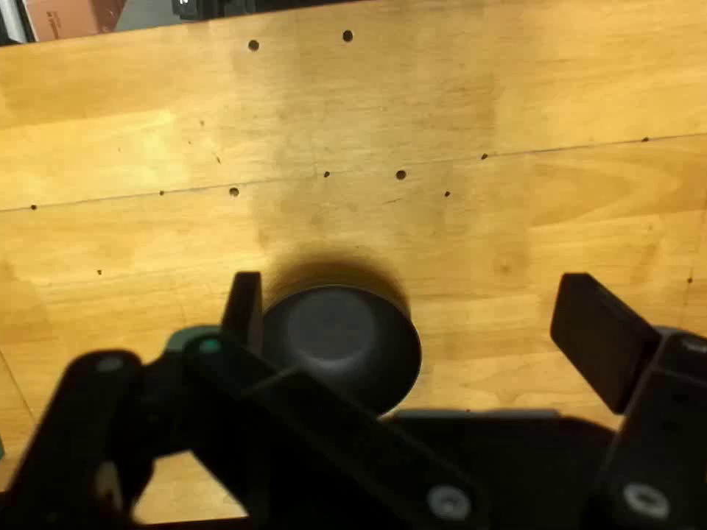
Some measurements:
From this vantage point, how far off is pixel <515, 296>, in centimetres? approximately 59.2 centimetres
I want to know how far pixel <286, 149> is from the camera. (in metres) approximately 0.517 metres
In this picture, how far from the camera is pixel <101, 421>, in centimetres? approximately 8.7 centimetres
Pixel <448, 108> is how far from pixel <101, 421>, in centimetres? approximately 47.3 centimetres
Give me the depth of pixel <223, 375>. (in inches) approximately 4.1 inches
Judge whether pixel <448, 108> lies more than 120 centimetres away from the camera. no
